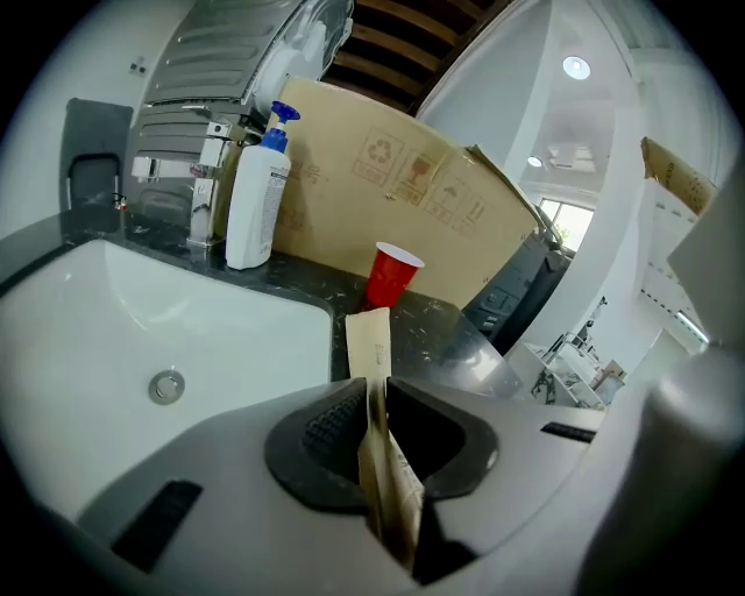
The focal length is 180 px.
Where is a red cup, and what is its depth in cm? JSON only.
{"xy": [390, 276], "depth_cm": 22.4}
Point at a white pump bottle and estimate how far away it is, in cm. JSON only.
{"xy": [256, 197], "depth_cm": 16.1}
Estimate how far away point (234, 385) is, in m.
0.10
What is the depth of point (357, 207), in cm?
24.9
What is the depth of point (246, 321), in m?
0.14
